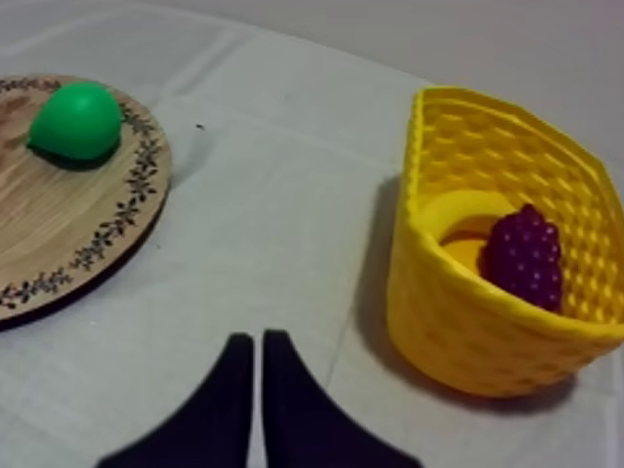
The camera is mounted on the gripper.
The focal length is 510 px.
The distance between the lens and the spot at (x=20, y=397) is twenty-four centimetres.
Seen from the camera, of the spot at (x=363, y=345) and the spot at (x=344, y=207) the further one is the spot at (x=344, y=207).
Relative to the camera, the spot at (x=551, y=355) sits at a depth of twenty-five centimetres.
Along the camera's viewing axis, the spot at (x=251, y=199) is thirty-nine centimetres out.
Comparing how far the spot at (x=515, y=63) and the spot at (x=338, y=203) are from the camera, the farther is the spot at (x=515, y=63).
In the real scene, the spot at (x=363, y=345) and the spot at (x=515, y=63) are separated by forty-two centimetres, point to point.
